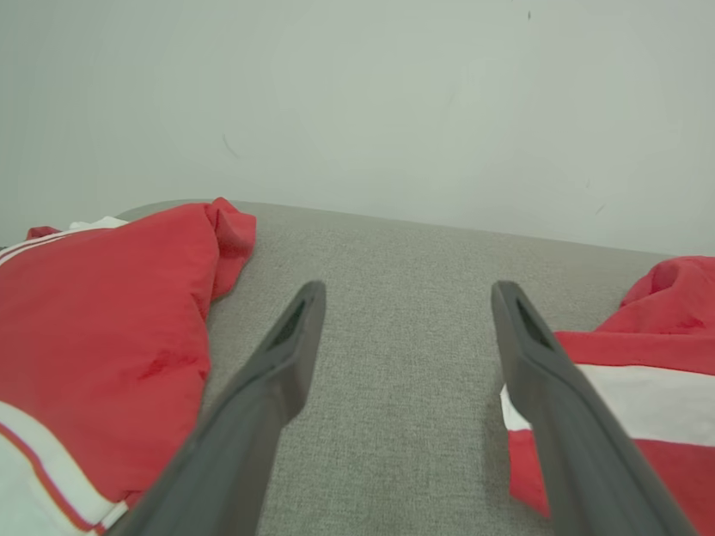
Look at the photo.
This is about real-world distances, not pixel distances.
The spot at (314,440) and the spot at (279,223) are 10 inches apart.
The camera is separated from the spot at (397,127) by 23 inches.
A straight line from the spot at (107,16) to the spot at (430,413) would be 26 inches long.
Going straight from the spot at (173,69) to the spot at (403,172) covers 14 inches.
